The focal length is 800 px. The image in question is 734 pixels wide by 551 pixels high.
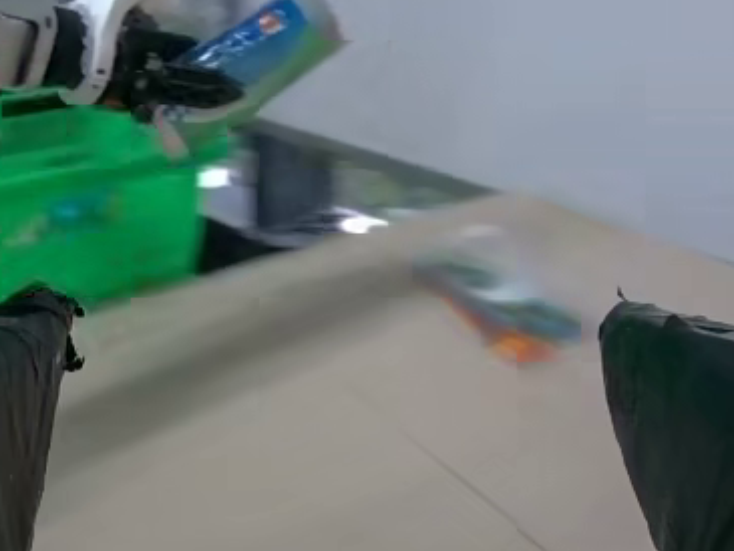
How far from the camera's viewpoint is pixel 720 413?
8.0 centimetres

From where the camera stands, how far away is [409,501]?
0.429 m

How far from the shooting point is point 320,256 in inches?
28.60

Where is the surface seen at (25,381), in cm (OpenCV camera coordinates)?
(-3.6, 1.1, 7.9)

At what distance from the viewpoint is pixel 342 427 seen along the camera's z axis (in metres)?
0.488

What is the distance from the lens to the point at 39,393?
8.3 centimetres

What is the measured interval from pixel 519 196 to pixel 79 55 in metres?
0.530

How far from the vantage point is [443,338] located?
1.905 ft

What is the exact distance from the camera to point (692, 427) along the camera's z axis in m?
0.084

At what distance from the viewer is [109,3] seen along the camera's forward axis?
16.67 inches

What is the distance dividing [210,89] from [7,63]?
135 millimetres

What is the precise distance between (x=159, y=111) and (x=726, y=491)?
46.1 cm

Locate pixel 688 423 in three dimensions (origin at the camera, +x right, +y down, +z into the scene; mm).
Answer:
(32, 15, 85)

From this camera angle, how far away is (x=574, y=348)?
1.859 feet

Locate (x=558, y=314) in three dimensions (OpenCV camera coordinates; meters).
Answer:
(0.138, 0.029, 0.610)
